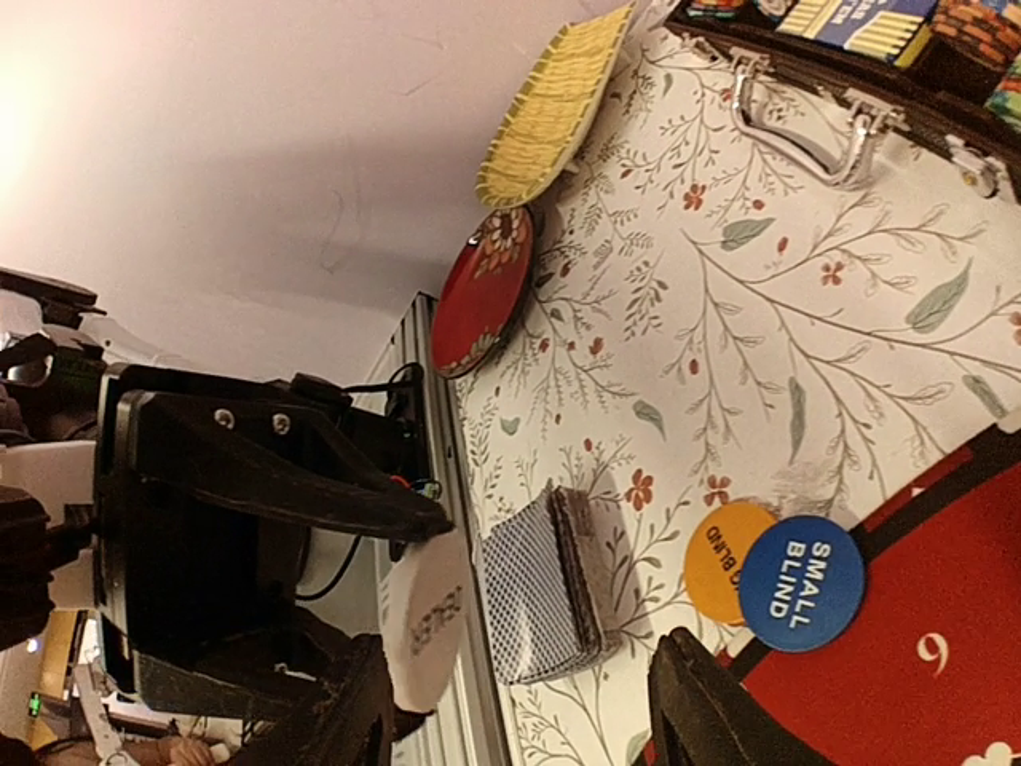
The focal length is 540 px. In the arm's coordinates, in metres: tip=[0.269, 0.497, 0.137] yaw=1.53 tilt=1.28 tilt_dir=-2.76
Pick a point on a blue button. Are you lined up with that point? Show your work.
Blue button: pixel (803, 573)
Going straight down, the gripper lands at: (805, 651)
Offset right in the image ≈ 0.006 m
Offset up in the image ≈ 0.026 m
Image right, in the arm's axes = (cos(yaw), sin(yaw)) = (cos(1.53), sin(1.53)) = (0.041, 0.999)
Image up, in the arm's axes = (-sin(yaw), cos(yaw)) = (-0.999, 0.041)
Move = offset right × image right + offset up × image up = 0.006 × (0.041, 0.999) + 0.026 × (-0.999, 0.041) = (-0.026, 0.007) m
Goal = tip + move = (0.269, 0.497) + (-0.026, 0.007) = (0.243, 0.504) m
Distance to move = √((-0.026)² + 0.007²) = 0.027 m
Lined up (within 0.02 m)? 0.027 ≥ 0.02, so no
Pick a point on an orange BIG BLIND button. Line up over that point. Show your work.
Orange BIG BLIND button: pixel (721, 541)
Going straight down, the gripper lands at: (805, 651)
Offset right in the image ≈ -0.028 m
Offset up in the image ≈ 0.051 m
Image right, in the arm's axes = (cos(yaw), sin(yaw)) = (cos(1.53), sin(1.53)) = (0.041, 0.999)
Image up, in the arm's axes = (-sin(yaw), cos(yaw)) = (-0.999, 0.041)
Move = offset right × image right + offset up × image up = -0.028 × (0.041, 0.999) + 0.051 × (-0.999, 0.041) = (-0.052, -0.026) m
Goal = tip + move = (0.269, 0.497) + (-0.052, -0.026) = (0.217, 0.471) m
Distance to move = √((-0.052)² + (-0.026)²) = 0.058 m
Lined up before the move (within 0.02 m)? 0.058 ≥ 0.02, so no
